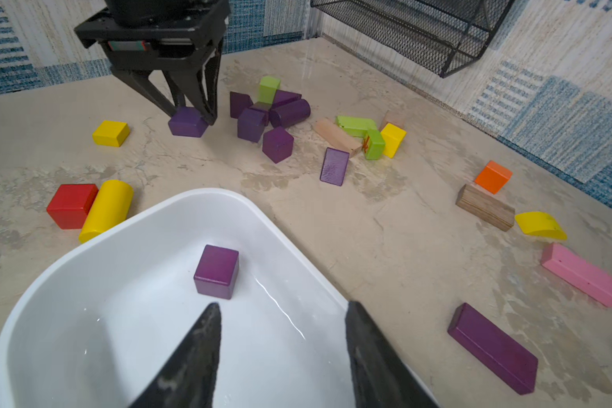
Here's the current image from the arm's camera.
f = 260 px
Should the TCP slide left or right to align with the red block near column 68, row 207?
Left
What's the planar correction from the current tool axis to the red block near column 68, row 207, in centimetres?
19.6 cm to the left, 4.4 cm down
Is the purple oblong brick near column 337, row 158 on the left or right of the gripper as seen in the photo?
Right
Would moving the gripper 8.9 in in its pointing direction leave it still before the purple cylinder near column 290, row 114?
Yes
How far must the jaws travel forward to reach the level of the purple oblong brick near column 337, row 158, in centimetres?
About 24.4 cm
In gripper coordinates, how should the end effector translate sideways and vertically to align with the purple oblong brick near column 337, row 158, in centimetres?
6.4 cm to the right, 4.6 cm down
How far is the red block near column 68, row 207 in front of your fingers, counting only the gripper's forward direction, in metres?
About 0.134 m
